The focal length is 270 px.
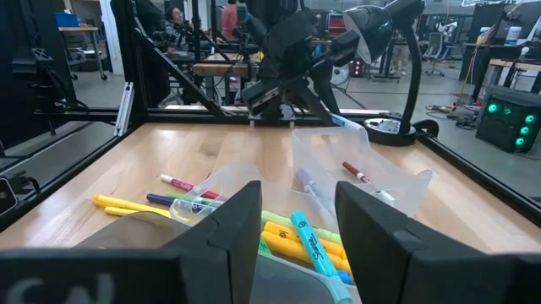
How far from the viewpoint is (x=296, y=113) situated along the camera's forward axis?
2.596 feet

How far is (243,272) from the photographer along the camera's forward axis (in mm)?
75

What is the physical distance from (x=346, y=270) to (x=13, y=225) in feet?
1.41

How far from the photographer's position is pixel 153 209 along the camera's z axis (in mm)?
387

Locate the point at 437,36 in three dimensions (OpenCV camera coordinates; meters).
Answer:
(2.519, -1.755, 4.104)

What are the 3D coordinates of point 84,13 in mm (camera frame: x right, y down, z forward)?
(-2607, -1970, 3825)

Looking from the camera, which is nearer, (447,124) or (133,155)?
(133,155)

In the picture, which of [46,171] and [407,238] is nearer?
[407,238]

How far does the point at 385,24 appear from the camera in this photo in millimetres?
454

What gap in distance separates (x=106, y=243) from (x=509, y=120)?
132.33 inches

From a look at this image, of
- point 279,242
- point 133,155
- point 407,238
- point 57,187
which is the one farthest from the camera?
point 133,155

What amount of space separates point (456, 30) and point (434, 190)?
4744mm

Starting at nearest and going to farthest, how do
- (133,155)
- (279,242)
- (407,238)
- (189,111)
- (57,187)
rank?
1. (407,238)
2. (279,242)
3. (57,187)
4. (133,155)
5. (189,111)

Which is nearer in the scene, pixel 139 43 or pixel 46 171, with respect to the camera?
pixel 46 171

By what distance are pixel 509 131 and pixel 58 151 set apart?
3.38 meters

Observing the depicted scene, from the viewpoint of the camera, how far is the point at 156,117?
75.0 cm

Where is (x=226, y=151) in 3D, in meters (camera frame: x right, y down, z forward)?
(-0.096, -0.003, 0.597)

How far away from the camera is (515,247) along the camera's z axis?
0.34 metres

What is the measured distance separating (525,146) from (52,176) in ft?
11.44

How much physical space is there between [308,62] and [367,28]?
0.15 metres

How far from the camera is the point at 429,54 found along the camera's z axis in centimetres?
420.2

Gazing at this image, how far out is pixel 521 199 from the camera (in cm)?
41.8

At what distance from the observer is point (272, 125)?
76.2cm
